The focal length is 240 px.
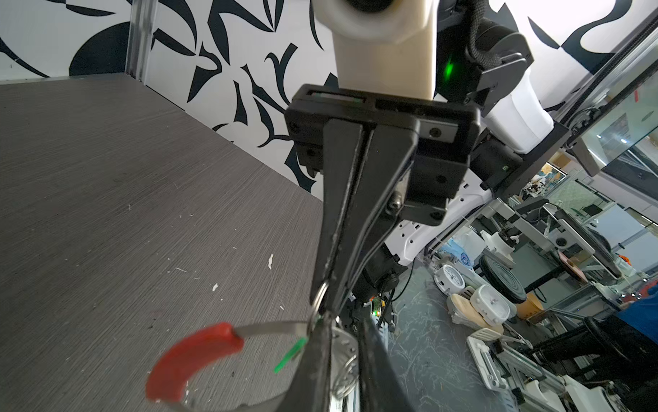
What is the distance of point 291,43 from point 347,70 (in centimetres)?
59.8

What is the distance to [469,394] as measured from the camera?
51.0 cm

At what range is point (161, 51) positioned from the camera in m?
0.681

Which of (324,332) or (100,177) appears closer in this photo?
(324,332)

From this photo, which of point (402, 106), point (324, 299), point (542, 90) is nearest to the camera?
point (324, 299)

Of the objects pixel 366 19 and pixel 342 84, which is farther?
pixel 342 84

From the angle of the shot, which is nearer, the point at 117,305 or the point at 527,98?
the point at 527,98

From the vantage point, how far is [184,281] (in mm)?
385

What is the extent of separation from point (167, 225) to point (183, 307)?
0.472ft

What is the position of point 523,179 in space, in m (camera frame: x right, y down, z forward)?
(0.304, -0.039, 0.357)

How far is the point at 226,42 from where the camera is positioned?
0.637 meters

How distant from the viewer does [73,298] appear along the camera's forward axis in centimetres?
31.2

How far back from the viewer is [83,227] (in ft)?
1.201

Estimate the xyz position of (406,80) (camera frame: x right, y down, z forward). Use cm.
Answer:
(3.7, -5.6, 11.1)

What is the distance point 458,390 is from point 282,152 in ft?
2.323

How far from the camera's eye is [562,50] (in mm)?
507

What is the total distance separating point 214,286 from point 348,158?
37.6 cm

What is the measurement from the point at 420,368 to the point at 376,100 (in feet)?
1.772

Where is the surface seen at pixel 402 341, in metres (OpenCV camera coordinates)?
(0.158, 0.268, 0.516)

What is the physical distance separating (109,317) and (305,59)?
0.605 m

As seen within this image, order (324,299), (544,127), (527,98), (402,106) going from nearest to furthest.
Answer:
(324,299) → (402,106) → (527,98) → (544,127)

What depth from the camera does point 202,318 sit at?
365 mm

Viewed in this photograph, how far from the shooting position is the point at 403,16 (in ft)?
0.225
